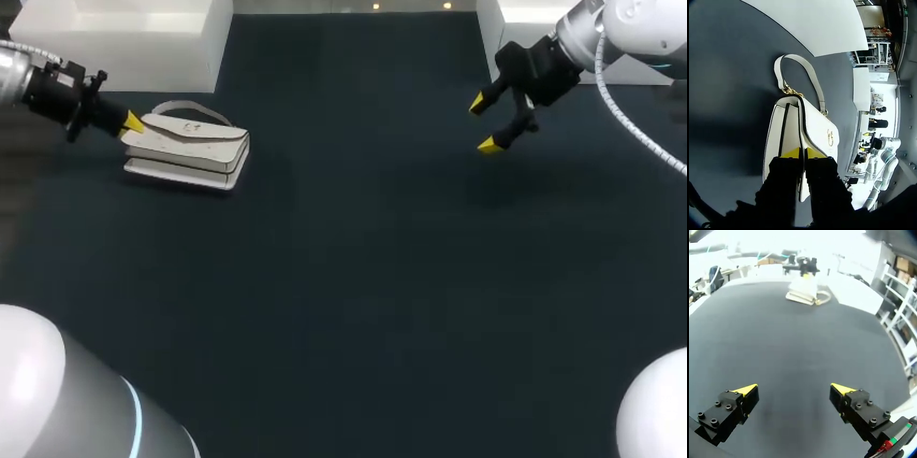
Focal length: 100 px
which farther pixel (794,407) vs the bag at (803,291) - The bag at (803,291).
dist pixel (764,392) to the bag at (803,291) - 17 inches.
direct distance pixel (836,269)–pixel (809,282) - 71 inches.
